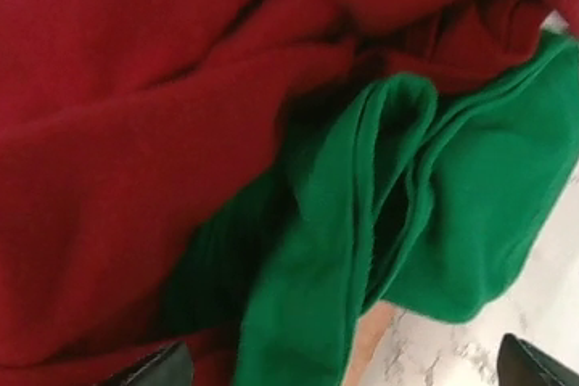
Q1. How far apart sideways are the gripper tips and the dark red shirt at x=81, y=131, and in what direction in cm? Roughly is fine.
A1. 5 cm to the left

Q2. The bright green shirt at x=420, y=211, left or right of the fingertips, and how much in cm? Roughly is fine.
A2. 2 cm to the right

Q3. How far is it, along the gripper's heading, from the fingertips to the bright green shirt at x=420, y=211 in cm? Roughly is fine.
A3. 5 cm

